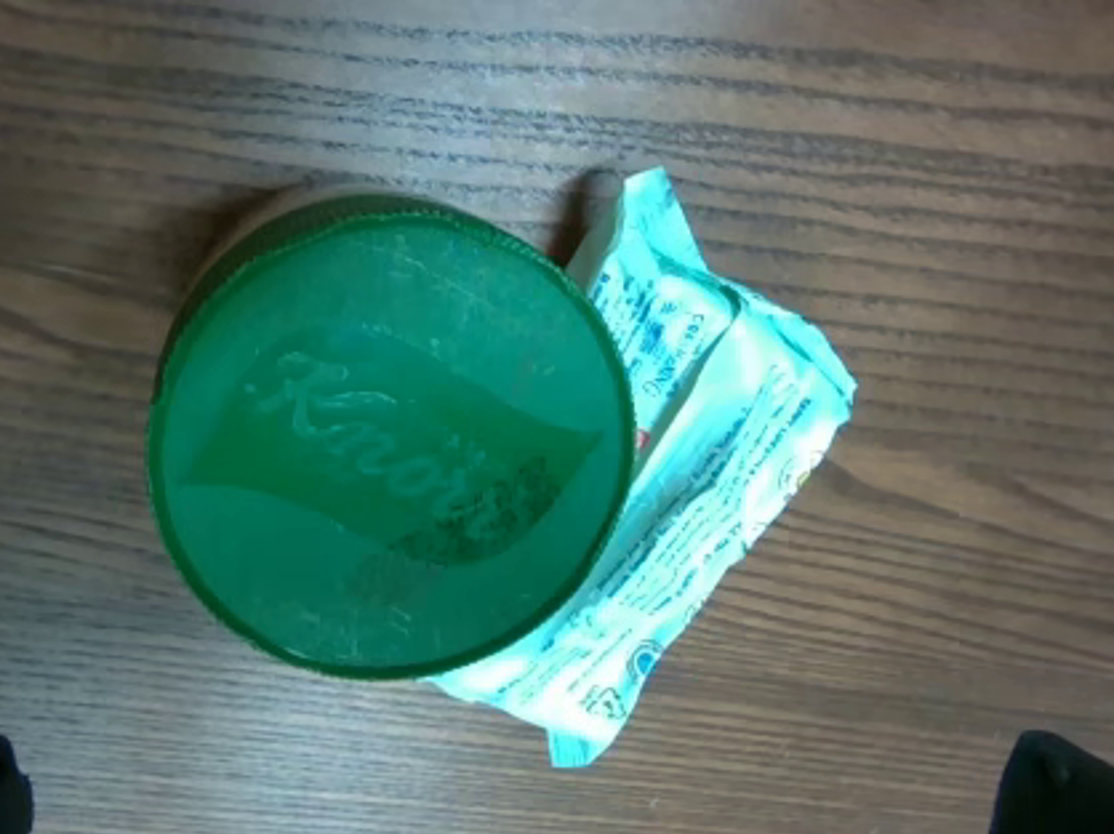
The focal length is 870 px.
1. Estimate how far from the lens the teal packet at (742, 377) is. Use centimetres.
About 17.5 centimetres
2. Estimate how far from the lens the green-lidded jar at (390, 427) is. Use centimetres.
About 11.3 centimetres
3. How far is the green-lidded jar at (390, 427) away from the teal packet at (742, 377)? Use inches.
About 3.6 inches
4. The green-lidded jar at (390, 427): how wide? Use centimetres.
About 6.4 centimetres
